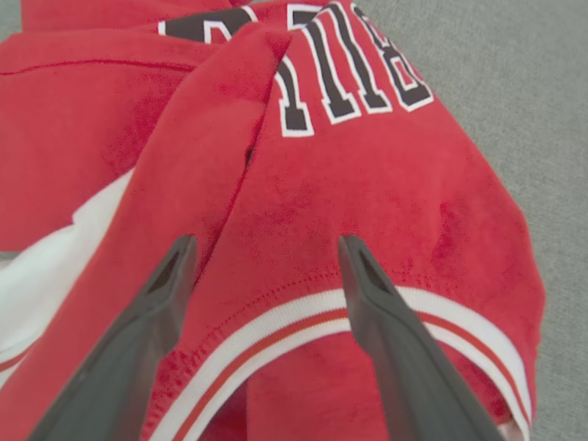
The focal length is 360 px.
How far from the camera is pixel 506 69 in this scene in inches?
7.95

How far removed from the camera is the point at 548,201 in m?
0.19

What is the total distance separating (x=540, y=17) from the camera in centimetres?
22.1

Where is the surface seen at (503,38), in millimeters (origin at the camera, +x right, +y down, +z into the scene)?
(120, -105, 208)

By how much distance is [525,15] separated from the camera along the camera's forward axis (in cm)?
21.8

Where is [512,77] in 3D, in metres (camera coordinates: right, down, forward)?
(0.121, -0.079, 0.202)

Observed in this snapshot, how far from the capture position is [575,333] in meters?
0.18

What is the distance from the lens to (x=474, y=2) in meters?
0.21

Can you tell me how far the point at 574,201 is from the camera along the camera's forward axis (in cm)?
19.2

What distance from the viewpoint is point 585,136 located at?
20.5 centimetres

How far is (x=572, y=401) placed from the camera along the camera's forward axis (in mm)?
167

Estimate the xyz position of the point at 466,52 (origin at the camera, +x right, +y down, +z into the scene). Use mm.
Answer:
(93, -92, 197)
